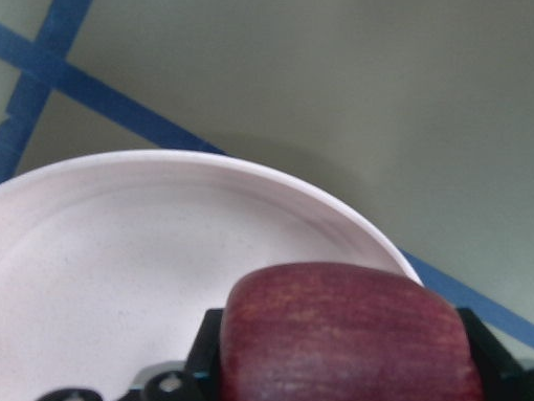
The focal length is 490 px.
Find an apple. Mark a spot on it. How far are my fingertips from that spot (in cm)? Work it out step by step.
Where the fingertips would meet: at (338, 332), depth ≈ 15.9 cm
Apple: at (350, 372), depth ≈ 11.3 cm
Ahead = object depth - fingertip depth = 11.3 - 15.9 = -4.6 cm
Right of the fingertips ≈ -0.1 cm
Down from the fingertips ≈ -0.2 cm
Straight-line distance = √(ahead² + right² + down²) = √((-4.6)² + (-0.1)² + (-0.2)²) = 4.6 cm
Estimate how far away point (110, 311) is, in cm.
19.1
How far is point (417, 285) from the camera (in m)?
0.14
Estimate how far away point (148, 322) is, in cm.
19.5
